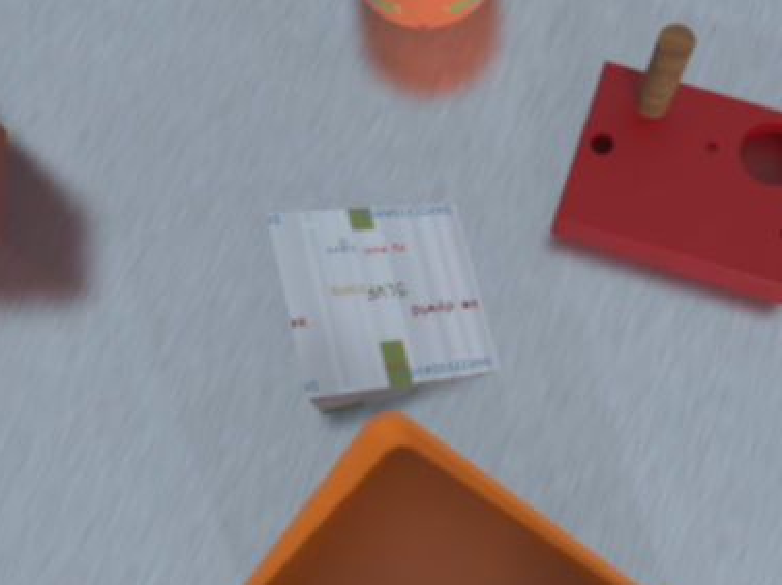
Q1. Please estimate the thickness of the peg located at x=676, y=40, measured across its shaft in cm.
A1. 1.6 cm

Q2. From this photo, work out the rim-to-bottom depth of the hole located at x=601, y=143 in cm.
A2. 1.3 cm

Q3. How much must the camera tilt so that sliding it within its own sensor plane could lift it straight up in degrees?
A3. 75°

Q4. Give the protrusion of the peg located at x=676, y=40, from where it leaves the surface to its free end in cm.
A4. 5.9 cm

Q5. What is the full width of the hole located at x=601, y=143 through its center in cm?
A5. 1.1 cm

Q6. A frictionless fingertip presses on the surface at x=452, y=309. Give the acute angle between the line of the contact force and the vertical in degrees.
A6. 29°

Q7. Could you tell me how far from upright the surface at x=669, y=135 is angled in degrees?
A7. 90°

